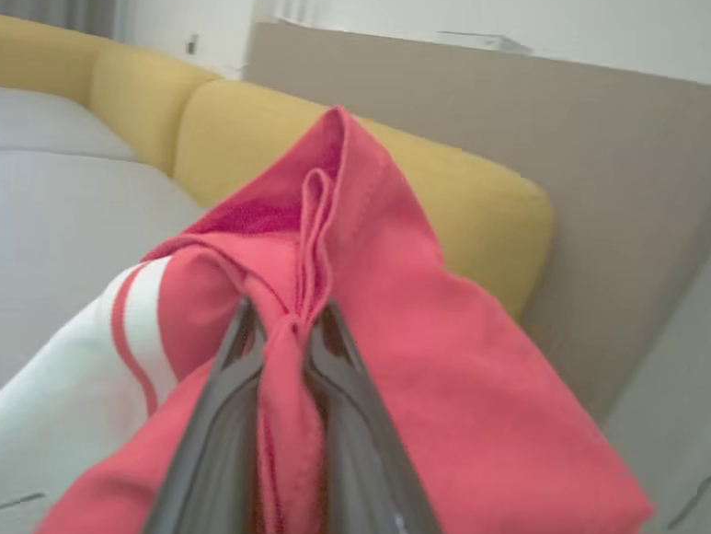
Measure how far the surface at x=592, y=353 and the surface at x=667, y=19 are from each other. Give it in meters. My estimate is 0.734m.
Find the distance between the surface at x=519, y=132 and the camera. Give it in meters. It's about 0.989m away.
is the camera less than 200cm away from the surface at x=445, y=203 yes
